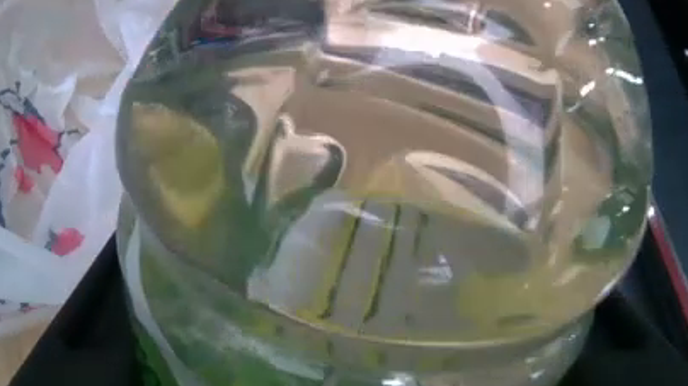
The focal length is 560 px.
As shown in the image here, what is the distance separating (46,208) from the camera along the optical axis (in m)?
0.28

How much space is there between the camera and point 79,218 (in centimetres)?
28.9

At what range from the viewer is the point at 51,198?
287 millimetres

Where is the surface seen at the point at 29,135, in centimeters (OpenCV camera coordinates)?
(-17.3, -3.2, 29.2)

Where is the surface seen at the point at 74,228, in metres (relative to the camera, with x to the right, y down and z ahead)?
(-0.143, 0.019, 0.283)

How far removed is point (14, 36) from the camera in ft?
1.00

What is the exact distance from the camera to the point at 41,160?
294 millimetres

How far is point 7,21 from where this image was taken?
304 millimetres

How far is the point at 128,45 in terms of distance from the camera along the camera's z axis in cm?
34.9

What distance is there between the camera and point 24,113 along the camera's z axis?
295 millimetres

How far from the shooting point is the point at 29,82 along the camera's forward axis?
0.30 metres
